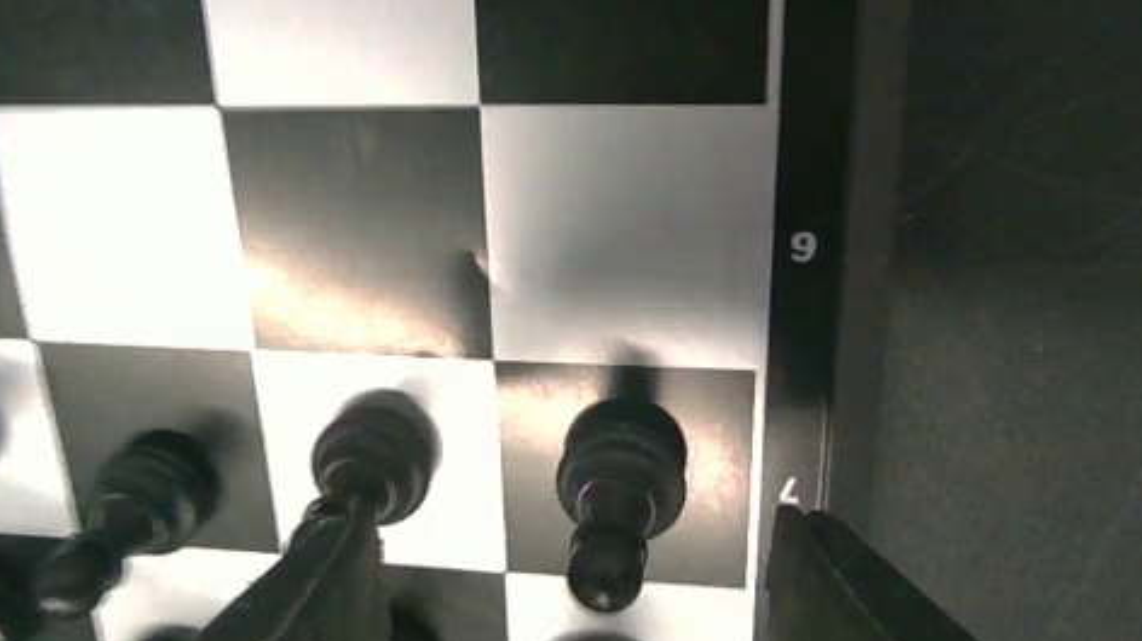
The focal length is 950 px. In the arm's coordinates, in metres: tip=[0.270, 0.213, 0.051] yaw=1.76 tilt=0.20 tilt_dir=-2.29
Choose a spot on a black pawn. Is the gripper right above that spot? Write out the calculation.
Black pawn: pixel (620, 484)
Spot straight below the gripper: (586, 512)
Gap right in the image ≈ 0.003 m
Gap up in the image ≈ -0.001 m
Image right, in the arm's axes = (cos(yaw), sin(yaw)) = (cos(1.76), sin(1.76)) = (-0.188, 0.982)
Image up, in the arm's axes = (-sin(yaw), cos(yaw)) = (-0.982, -0.188)
Move = gap right · image right + gap up · image up = 0.003 · (-0.188, 0.982) + (-0.001) · (-0.982, -0.188) = (0.000, 0.003) m
New position = tip + move = (0.270, 0.213) + (0.000, 0.003) = (0.270, 0.216) m
Length of the move = √(0.000² + 0.003²) = 0.003 m
Lined up (within 0.02 m)? 0.003 < 0.02, so yes
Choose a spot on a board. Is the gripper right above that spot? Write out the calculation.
Board: pixel (826, 134)
Spot straight below the gripper: (586, 512)
Gap right in the image ≈ 0.024 m
Gap up in the image ≈ 0.040 m
Image right, in the arm's axes = (cos(yaw), sin(yaw)) = (cos(1.76), sin(1.76)) = (-0.188, 0.982)
Image up, in the arm's axes = (-sin(yaw), cos(yaw)) = (-0.982, -0.188)
Move = gap right · image right + gap up · image up = 0.024 · (-0.188, 0.982) + 0.040 · (-0.982, -0.188) = (-0.044, 0.016) m
New position = tip + move = (0.270, 0.213) + (-0.044, 0.016) = (0.226, 0.229) m
Length of the move = √((-0.044)² + 0.016²) = 0.047 m
Lined up (within 0.02 m)? 0.047 ≥ 0.02, so no
